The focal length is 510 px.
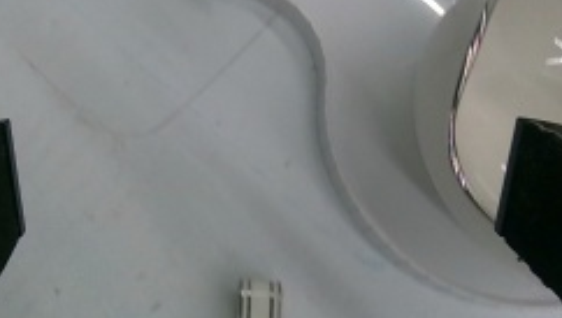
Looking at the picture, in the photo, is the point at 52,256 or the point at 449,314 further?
the point at 449,314

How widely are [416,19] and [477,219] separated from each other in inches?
4.22

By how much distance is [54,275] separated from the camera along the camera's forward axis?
8.53 inches

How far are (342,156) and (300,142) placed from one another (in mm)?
23

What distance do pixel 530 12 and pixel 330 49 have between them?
8.1 cm

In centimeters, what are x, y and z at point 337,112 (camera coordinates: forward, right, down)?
(23.6, 2.5, -2.2)

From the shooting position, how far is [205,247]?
0.751 feet

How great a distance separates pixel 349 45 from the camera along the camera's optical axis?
0.798ft

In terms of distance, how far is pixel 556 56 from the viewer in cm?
22.4

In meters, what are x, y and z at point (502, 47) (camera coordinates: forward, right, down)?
(0.216, 0.088, -0.046)

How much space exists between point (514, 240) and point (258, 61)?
0.17m

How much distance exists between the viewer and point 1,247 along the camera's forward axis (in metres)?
0.08

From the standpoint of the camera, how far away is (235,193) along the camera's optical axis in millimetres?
236

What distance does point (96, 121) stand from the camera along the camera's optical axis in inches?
9.18

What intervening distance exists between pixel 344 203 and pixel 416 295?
0.05m

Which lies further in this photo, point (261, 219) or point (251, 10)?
point (251, 10)

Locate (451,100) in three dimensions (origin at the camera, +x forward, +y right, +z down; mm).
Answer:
(173, 54, -19)

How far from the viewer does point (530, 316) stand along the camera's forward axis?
0.798ft

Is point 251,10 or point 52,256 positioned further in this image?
point 251,10

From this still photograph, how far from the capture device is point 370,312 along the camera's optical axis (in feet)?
0.77

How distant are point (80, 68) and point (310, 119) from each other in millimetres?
116
